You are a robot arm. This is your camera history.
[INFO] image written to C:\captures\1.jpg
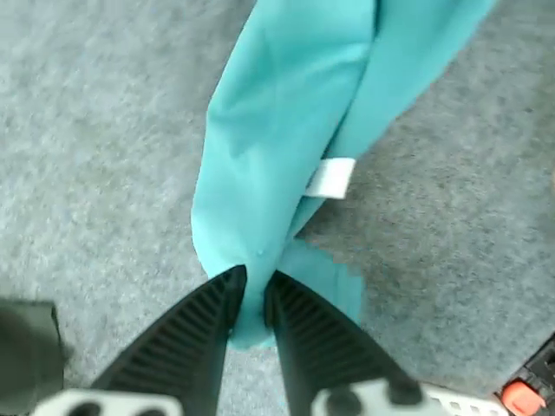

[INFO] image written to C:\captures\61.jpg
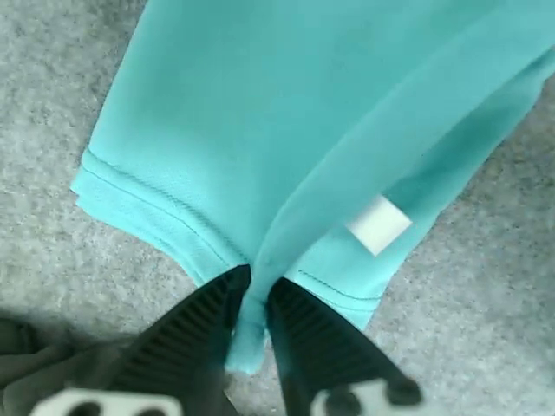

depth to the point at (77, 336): 20.6cm
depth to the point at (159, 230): 16.7cm
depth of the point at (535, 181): 17.1cm
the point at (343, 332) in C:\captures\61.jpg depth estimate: 9.8cm
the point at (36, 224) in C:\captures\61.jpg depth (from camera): 18.5cm
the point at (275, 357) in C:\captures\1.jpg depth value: 25.1cm
